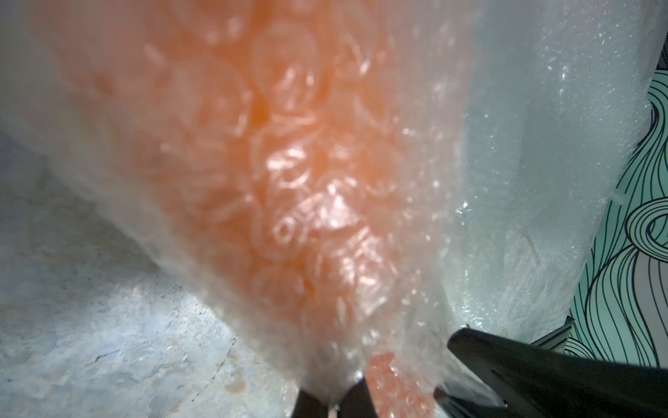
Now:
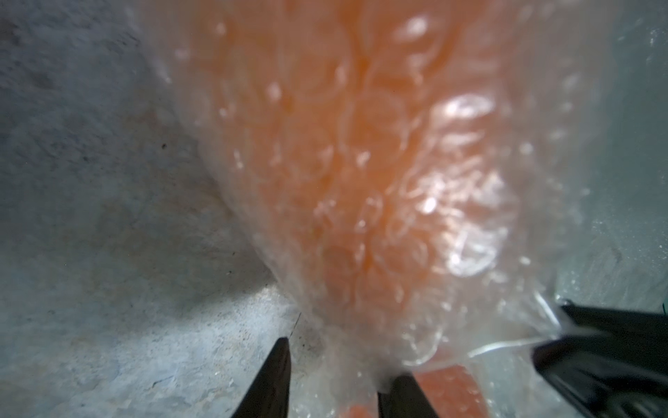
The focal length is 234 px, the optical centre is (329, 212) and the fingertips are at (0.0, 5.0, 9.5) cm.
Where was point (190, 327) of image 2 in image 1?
[141, 298]
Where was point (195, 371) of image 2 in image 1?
[145, 345]
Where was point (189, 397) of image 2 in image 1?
[137, 373]
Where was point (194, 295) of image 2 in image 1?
[147, 266]
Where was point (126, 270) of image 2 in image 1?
[71, 233]
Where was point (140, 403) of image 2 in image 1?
[80, 379]
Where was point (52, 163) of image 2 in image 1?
out of view
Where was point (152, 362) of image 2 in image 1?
[96, 335]
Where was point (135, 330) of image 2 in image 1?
[77, 299]
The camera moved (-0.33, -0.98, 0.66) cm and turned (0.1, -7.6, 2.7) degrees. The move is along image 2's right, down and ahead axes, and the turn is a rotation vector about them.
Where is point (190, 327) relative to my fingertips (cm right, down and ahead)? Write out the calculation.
Same point in image 1: (141, 298)
Lens distortion: small, but non-square pixels can throw off triangulation
Estimated depth ≈ 10.9 cm
Right of the camera ≈ -6.5 cm
Down from the camera ≈ 5.0 cm
From the fingertips = (right, down, depth) − fingertips = (-6.5, 5.0, 10.9) − (0.0, 5.0, 9.5) = (-6.5, 0.0, 1.4) cm
Is that point where the fingertips would close? no
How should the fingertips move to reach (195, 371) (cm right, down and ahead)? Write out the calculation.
Same point in image 1: (145, 345)
Lens distortion: small, but non-square pixels can throw off triangulation
Estimated depth ≈ 11.5 cm
Right of the camera ≈ -6.6 cm
Down from the camera ≈ 7.3 cm
From the fingertips = (right, down, depth) − fingertips = (-6.6, 7.3, 11.5) − (0.0, 5.0, 9.5) = (-6.6, 2.3, 2.0) cm
Is that point where the fingertips would close? no
